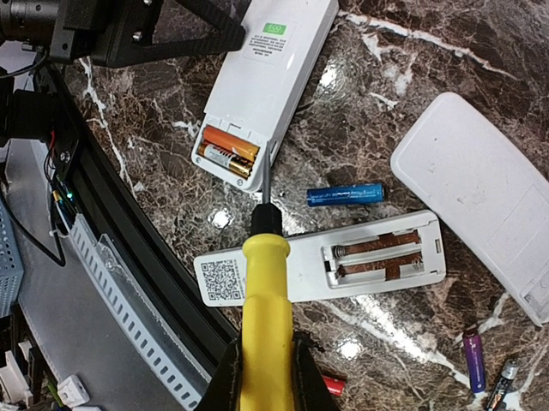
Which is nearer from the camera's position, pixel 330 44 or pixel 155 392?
pixel 330 44

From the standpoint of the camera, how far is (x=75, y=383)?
0.334 metres

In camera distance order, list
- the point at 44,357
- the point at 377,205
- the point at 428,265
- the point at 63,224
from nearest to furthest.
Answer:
the point at 428,265 → the point at 377,205 → the point at 63,224 → the point at 44,357

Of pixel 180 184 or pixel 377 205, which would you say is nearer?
pixel 377 205

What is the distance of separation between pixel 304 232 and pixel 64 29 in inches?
6.81

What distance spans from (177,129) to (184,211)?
6.3cm

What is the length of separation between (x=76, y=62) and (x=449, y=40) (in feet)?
1.296

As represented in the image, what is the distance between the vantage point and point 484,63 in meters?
0.118

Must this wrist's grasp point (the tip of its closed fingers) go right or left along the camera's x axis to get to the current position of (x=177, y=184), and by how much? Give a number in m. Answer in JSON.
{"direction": "left", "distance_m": 0.068}

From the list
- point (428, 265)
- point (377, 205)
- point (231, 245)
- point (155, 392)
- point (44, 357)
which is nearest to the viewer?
point (428, 265)

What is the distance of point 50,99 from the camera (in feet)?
0.928

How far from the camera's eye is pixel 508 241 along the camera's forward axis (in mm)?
107

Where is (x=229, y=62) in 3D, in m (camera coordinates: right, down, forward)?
(-0.023, -0.091, 0.169)

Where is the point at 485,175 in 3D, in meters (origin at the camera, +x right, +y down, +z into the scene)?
(0.103, -0.015, 0.111)

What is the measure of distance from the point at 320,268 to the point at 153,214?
0.490ft

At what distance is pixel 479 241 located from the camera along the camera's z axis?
114 mm

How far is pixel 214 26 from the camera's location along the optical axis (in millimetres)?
153

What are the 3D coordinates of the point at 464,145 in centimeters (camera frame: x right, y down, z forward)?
(9.4, -2.8, 11.5)

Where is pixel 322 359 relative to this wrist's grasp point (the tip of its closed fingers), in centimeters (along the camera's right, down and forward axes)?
(3.7, 4.9, 7.9)

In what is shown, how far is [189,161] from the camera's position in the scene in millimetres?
210

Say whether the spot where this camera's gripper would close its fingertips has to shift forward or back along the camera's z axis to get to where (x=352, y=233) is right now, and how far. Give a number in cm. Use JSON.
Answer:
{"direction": "forward", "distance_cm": 4.7}

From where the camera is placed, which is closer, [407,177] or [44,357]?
[407,177]

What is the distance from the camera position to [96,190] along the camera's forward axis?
10.65 inches

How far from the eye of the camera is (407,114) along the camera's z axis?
0.142 m

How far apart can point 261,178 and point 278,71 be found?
0.210 ft

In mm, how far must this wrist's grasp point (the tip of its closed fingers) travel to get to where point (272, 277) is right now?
28

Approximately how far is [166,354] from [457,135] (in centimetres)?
27.6
